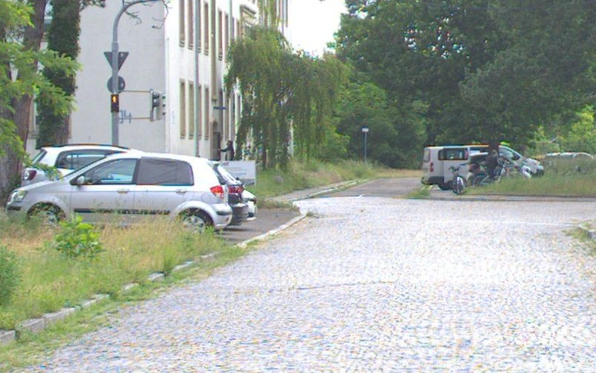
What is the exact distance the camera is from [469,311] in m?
24.2

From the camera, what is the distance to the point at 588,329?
21825 millimetres

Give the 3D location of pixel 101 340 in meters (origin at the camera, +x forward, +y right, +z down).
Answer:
(21.74, -1.67, 1.30)

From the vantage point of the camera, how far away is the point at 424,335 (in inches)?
819

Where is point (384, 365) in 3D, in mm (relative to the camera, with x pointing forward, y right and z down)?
(18416, 630, 1285)

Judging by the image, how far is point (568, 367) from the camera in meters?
18.5

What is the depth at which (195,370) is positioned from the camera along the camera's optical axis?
18.2 metres

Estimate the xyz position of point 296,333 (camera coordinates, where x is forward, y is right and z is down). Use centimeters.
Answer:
(2125, -1, 121)

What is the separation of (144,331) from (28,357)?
2315 mm

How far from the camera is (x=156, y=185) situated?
42.6 meters

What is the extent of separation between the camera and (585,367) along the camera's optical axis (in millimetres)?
18526

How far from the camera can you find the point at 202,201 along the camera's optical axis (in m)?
42.5

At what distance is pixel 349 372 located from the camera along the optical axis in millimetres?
17644
